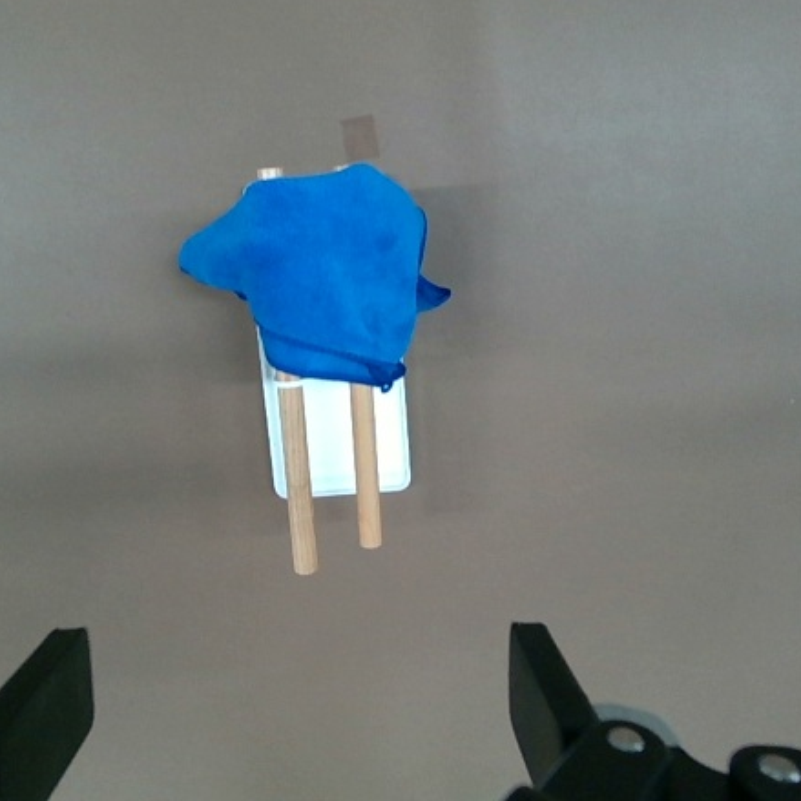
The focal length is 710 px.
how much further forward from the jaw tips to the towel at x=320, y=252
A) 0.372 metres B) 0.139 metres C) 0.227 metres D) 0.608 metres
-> C
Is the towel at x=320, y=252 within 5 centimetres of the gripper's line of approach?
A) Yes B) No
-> B
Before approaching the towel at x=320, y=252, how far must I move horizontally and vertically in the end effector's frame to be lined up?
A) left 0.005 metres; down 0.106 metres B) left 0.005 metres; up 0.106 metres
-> B
